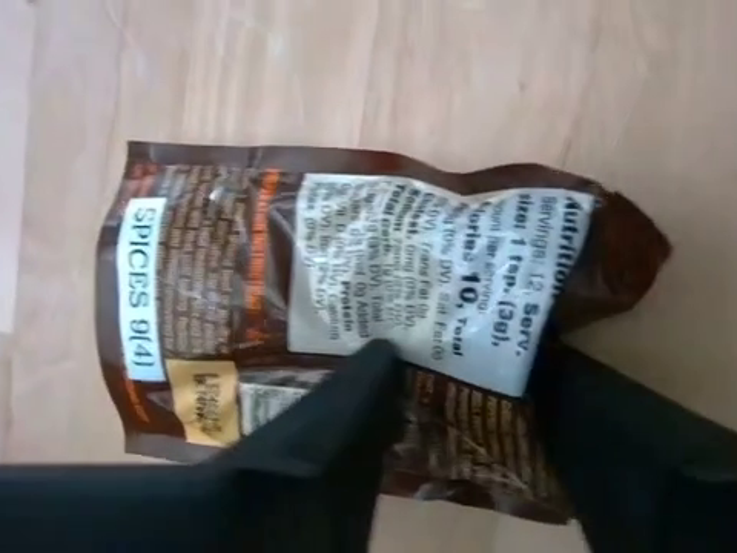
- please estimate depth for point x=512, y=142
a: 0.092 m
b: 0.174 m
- a
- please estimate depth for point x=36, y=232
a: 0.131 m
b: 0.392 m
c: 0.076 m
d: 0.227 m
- a
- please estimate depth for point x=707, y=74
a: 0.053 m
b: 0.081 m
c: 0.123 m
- b
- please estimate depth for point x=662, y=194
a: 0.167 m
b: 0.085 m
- b
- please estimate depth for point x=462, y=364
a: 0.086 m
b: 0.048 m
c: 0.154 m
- a
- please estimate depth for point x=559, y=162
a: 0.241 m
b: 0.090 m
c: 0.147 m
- b
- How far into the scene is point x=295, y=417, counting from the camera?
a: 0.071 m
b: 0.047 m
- a
